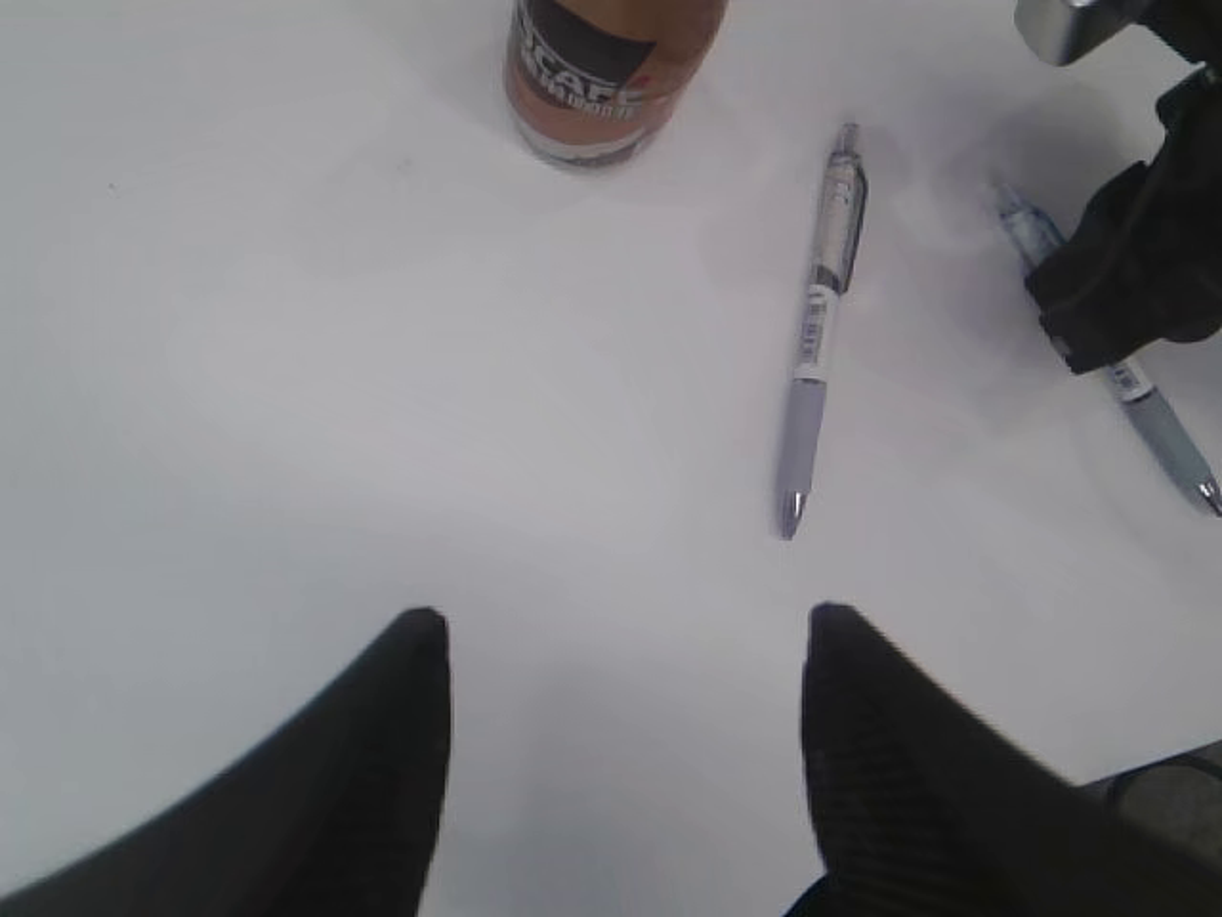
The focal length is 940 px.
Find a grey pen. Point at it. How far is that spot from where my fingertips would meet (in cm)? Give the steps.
Where the fingertips would meet: pixel (628, 674), depth ≈ 12.0 cm
Grey pen: pixel (842, 201), depth ≈ 31.9 cm
Forward = object depth - fingertip depth = 31.9 - 12.0 = 19.9 cm
Right of the fingertips ≈ 7.6 cm
Down from the fingertips ≈ -10.8 cm
Straight-line distance = √(forward² + right² + down²) = √(19.9² + 7.6² + (-10.8)²) = 23.9 cm
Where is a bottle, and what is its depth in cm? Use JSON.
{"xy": [600, 71], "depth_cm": 23.8}
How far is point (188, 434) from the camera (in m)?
0.275
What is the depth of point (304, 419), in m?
0.282
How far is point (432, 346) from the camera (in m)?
0.291
